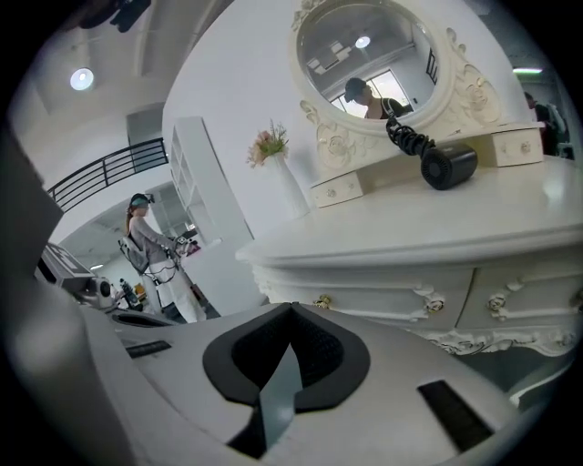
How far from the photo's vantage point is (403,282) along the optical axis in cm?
12.3

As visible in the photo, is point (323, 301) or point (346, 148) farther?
point (346, 148)

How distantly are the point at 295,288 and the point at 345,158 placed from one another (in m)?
0.455

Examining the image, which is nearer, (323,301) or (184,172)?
(323,301)

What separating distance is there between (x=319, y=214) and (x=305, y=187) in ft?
0.922

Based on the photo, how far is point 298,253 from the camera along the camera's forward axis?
201 millimetres

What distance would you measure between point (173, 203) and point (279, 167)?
3641mm

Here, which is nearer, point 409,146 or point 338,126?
point 409,146

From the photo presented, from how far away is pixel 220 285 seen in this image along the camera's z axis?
95.1 centimetres

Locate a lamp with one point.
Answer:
[79, 80]

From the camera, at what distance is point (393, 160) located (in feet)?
1.025

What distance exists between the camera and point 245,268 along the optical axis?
1103 millimetres

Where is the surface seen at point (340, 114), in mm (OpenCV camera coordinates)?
(164, -400, 365)

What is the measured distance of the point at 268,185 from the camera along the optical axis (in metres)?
0.769

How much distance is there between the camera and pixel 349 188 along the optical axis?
378mm

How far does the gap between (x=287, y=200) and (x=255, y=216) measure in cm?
60.0

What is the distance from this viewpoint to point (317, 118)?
41.9 centimetres

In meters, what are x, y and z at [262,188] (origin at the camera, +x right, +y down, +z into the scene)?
(-0.178, -0.270, 0.817)
